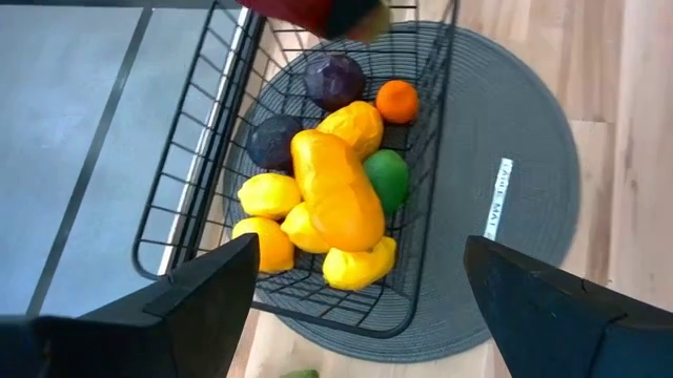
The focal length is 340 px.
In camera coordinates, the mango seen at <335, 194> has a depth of 27.8 centimetres.
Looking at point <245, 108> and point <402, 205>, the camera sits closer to point <402, 205>.
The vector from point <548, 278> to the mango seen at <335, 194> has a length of 21.0 centimetres.
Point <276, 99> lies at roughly 41.5 centimetres from the camera.
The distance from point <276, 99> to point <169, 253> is 21.8 centimetres.
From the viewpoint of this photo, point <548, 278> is 7.5 centimetres away.
